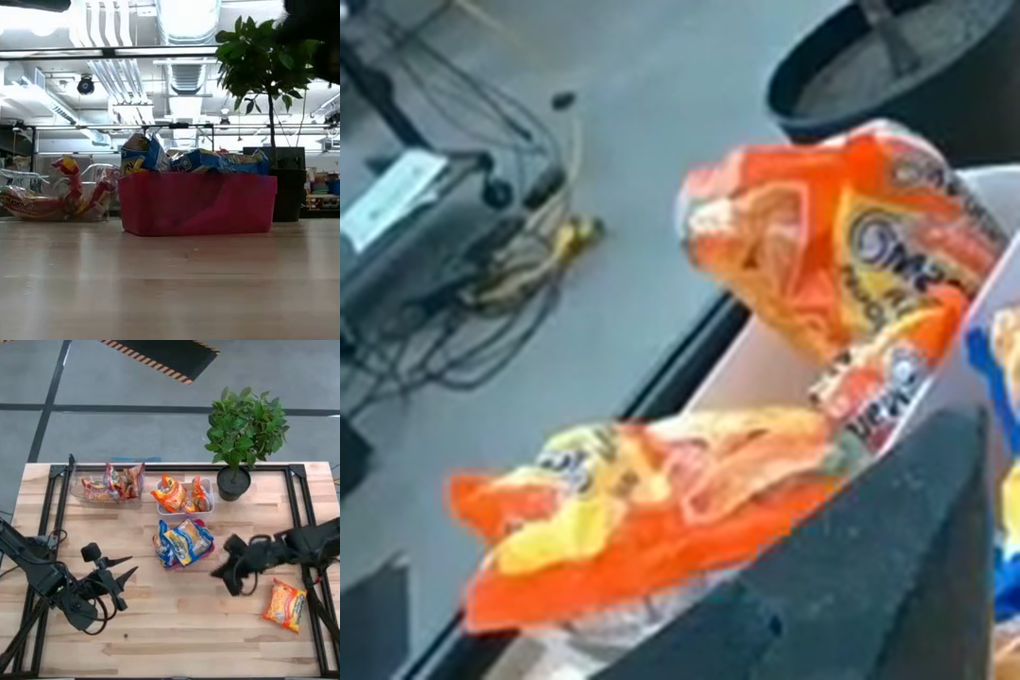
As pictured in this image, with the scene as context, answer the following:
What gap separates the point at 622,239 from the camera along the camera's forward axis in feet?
10.810

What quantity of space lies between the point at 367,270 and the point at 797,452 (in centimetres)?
341.7

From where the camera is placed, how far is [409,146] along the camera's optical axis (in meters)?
4.003

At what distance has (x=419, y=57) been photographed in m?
4.683

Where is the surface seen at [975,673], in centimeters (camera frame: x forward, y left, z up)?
(9.3, -2.0, -2.3)

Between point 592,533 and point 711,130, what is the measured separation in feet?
10.406

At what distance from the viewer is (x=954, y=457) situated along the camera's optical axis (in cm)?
9.4

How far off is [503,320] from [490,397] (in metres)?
0.316

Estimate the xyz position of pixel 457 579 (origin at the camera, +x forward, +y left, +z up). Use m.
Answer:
(2.554, 0.354, -0.403)

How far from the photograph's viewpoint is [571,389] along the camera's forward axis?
2878 millimetres

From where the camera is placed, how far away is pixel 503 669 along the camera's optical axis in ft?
1.882

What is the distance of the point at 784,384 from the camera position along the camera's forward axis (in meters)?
0.535

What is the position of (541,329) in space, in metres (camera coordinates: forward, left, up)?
(3.170, 0.276, 0.028)

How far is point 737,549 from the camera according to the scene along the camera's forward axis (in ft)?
1.280

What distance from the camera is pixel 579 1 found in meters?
5.089
